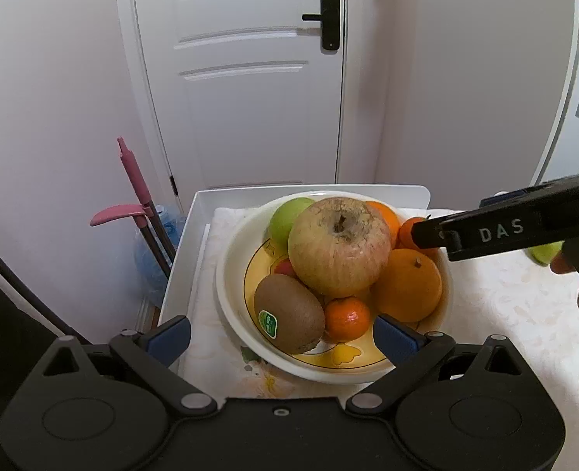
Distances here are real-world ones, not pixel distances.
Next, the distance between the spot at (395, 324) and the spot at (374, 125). 117.6 cm
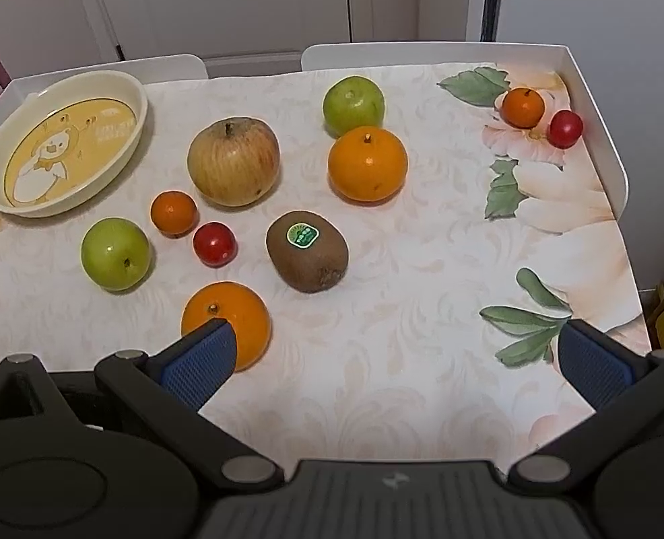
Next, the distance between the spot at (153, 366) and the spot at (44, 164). 45.4 cm
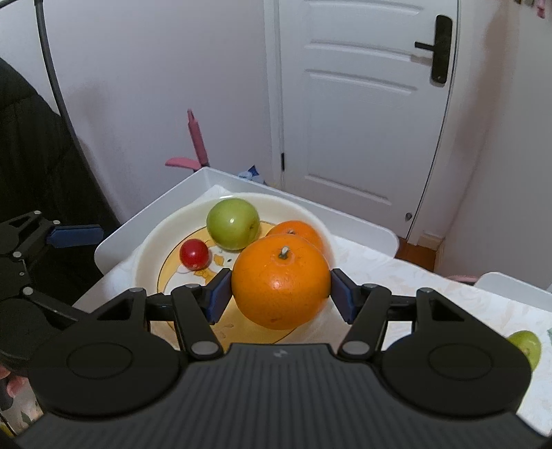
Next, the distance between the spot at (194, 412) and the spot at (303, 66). 120.0 cm
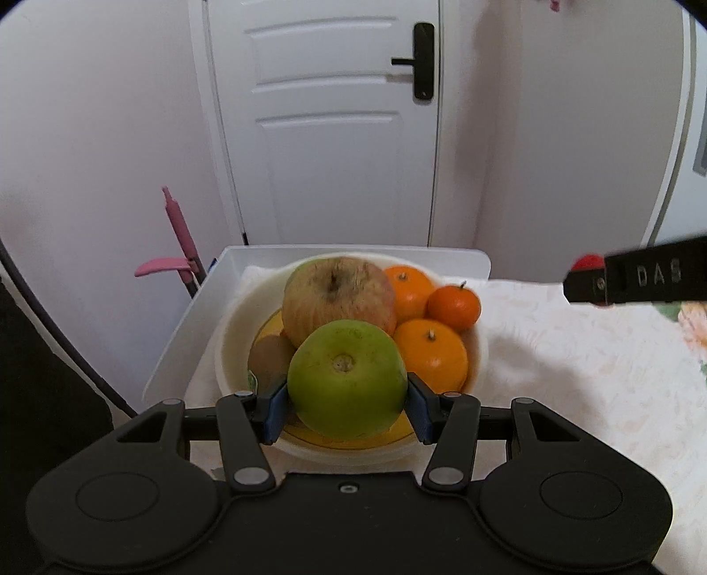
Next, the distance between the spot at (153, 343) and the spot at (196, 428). 90.0 cm
